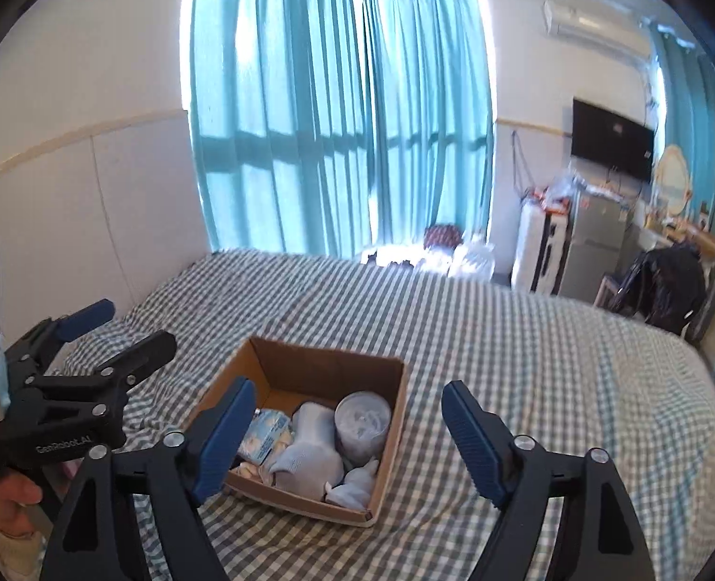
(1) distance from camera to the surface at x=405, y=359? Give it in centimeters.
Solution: 46.0 centimeters from the camera.
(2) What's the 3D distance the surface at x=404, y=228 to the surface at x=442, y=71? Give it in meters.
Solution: 1.358 meters
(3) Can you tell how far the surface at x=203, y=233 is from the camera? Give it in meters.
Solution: About 0.850 meters.
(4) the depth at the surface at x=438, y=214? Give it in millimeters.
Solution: Approximately 2259 millimeters.
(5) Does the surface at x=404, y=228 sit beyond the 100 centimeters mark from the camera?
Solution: yes
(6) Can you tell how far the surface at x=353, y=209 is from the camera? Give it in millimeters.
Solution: That's 1963 millimeters.
